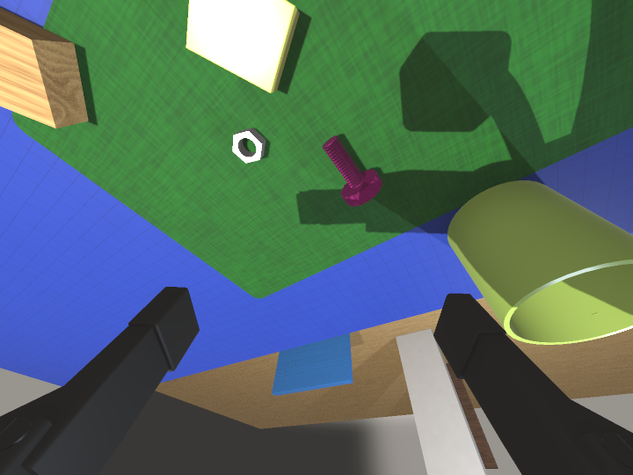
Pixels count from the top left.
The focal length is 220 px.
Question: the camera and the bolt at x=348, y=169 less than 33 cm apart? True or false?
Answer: True.

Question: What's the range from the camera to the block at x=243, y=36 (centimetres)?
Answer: 10.7

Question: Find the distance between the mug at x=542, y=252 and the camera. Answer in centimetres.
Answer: 11.8

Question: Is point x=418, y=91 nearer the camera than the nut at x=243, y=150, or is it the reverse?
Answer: point x=418, y=91

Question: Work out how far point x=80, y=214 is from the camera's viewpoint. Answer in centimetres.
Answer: 20.8

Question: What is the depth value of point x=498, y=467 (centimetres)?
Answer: 175.5

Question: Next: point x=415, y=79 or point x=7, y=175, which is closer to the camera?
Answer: point x=415, y=79

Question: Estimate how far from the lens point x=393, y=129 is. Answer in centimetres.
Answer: 14.6

